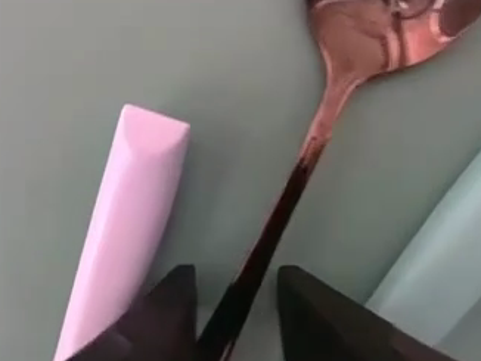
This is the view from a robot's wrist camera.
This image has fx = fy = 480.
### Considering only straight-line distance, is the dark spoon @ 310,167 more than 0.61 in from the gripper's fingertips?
yes

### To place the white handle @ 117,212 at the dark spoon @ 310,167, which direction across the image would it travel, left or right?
right

